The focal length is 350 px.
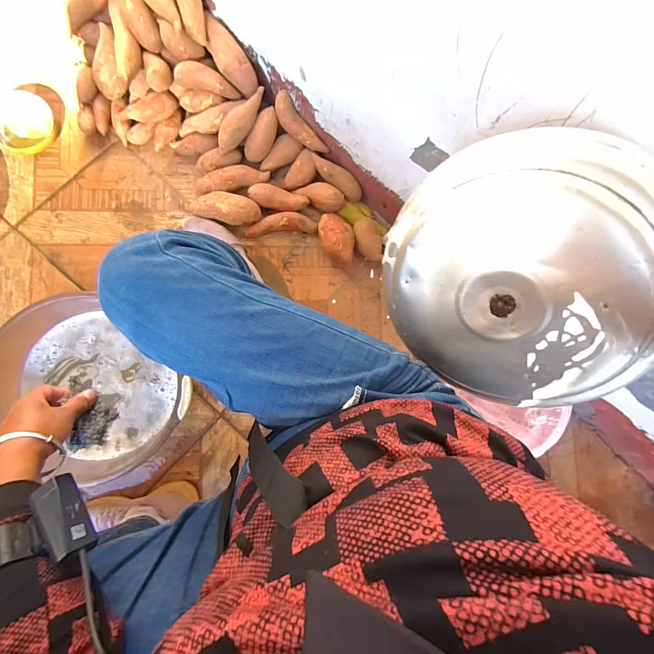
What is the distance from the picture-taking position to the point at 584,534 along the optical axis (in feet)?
0.533

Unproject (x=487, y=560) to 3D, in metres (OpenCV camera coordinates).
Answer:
(0.068, 0.098, 0.145)

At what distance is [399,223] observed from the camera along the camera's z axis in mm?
449

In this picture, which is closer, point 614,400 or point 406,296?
point 406,296

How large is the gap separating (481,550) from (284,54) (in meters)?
0.834

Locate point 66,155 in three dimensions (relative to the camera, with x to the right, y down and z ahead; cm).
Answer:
(-58.7, -38.6, 77.8)

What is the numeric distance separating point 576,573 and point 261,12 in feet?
2.936

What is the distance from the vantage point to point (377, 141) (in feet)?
2.180

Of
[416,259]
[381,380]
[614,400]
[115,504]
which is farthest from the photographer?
[614,400]

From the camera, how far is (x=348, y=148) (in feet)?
2.418

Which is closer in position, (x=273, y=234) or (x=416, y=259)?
(x=416, y=259)

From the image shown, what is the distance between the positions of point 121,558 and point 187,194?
0.707m

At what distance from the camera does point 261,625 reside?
0.516 feet

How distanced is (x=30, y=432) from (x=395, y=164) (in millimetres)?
696

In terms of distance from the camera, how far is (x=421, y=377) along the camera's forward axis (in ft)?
1.358

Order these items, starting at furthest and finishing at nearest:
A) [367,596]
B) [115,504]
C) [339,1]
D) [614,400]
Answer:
[614,400]
[115,504]
[339,1]
[367,596]

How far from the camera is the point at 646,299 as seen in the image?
0.332 meters

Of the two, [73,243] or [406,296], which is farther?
[73,243]

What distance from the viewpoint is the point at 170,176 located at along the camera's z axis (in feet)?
2.612

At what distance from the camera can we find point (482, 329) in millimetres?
423

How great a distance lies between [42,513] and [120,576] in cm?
10.8

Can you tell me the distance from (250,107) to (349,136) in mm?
221

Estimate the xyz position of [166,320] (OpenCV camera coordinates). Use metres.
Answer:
(-0.152, -0.006, 0.327)
